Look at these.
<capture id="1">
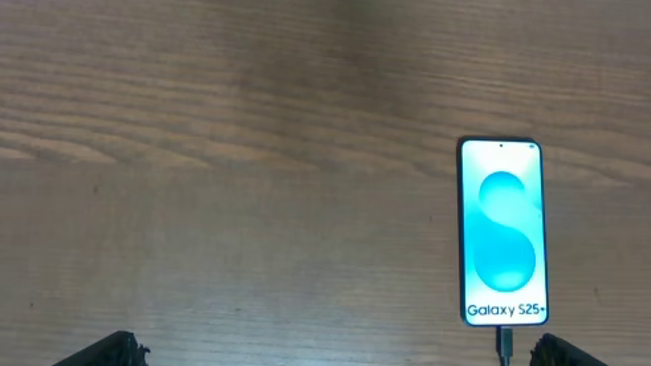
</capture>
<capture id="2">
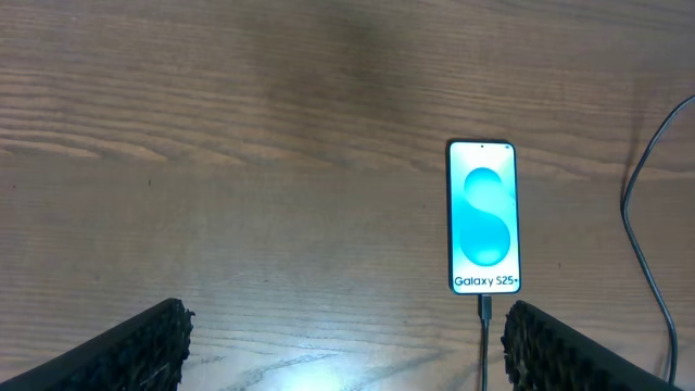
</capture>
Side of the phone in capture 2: right.
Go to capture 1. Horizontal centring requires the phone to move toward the left.
